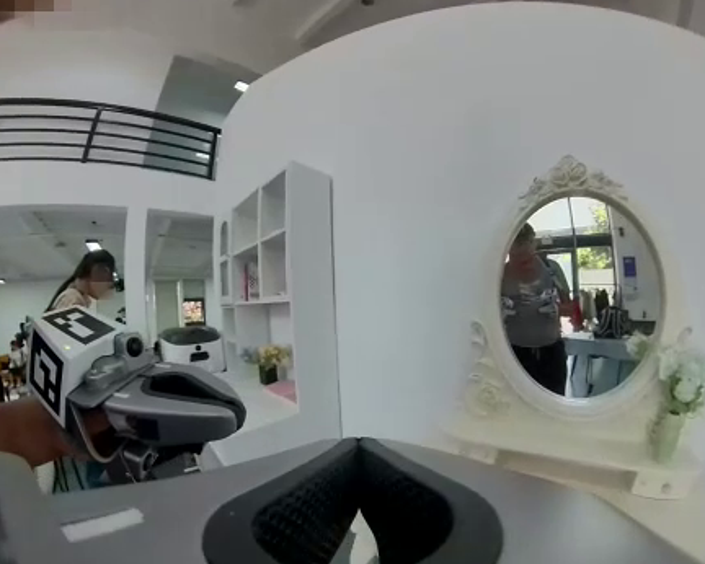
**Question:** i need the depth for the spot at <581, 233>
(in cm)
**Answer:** 53.6 centimetres

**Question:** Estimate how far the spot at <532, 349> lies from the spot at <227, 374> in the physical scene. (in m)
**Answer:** 1.842 metres

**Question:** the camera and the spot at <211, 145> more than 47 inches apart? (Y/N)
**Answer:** Y

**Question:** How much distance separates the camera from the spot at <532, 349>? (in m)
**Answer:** 0.605 metres

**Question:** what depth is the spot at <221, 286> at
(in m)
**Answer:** 1.690 metres

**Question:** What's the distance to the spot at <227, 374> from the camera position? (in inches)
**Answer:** 64.3 inches

